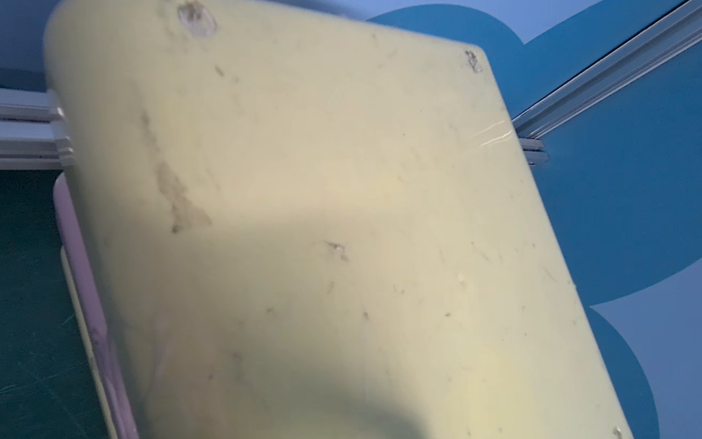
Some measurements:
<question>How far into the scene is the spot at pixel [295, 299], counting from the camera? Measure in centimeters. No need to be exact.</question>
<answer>Its depth is about 9 cm.</answer>
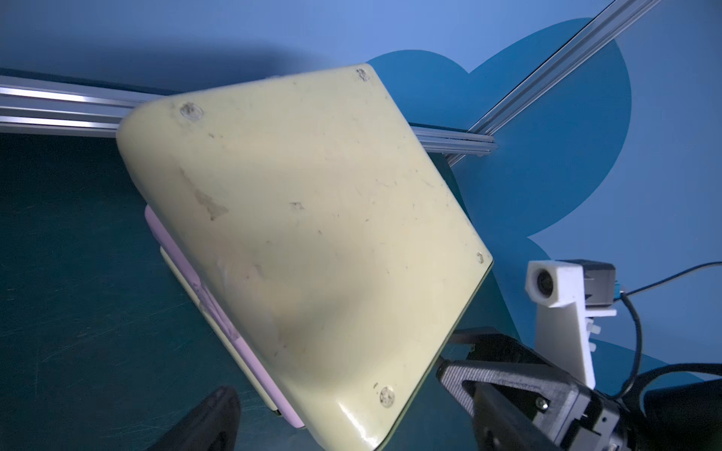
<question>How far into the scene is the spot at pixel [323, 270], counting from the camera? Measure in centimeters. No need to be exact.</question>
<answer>Its depth is about 13 cm.</answer>
